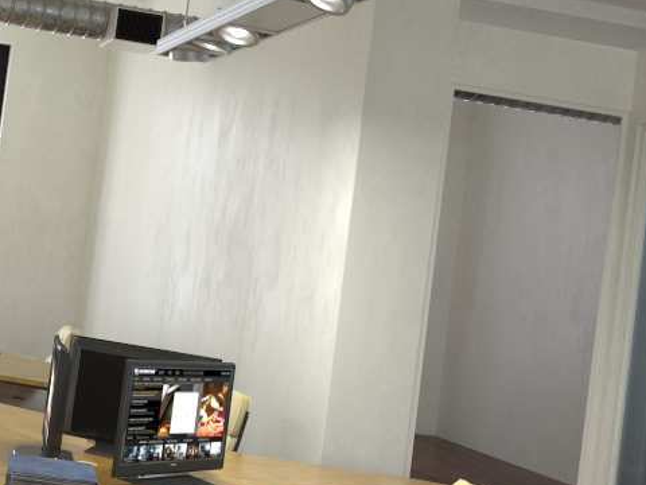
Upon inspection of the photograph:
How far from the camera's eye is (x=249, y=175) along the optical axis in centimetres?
899

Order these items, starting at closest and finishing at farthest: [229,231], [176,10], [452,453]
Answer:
[229,231]
[176,10]
[452,453]

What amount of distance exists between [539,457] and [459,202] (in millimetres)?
3451

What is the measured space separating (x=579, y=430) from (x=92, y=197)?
569 centimetres

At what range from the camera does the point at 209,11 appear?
410 inches

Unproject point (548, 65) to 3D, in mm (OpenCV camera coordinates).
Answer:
(1349, -1099, 7865)

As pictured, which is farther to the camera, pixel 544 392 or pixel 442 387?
pixel 442 387

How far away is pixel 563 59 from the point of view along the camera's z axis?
791 cm

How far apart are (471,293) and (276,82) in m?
6.97

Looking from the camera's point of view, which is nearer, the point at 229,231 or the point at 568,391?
the point at 229,231

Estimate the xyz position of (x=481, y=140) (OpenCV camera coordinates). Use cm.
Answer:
(186, -125, 1539)

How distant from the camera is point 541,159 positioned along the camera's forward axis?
46.6ft

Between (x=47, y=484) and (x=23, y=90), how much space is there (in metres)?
10.0

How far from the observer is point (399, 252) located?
7491 mm

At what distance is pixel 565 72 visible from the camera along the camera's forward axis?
7914 mm

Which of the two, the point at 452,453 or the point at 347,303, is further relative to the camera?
the point at 452,453

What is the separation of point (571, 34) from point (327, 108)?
541 cm

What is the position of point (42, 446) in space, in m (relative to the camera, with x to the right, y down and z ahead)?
(-1.34, 0.99, 5.68)

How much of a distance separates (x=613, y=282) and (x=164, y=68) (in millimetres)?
5106

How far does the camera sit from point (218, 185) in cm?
961

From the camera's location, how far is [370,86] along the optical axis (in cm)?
739

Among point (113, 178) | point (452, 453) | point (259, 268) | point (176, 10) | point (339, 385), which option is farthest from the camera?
point (452, 453)

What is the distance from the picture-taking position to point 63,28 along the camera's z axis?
9.48 m
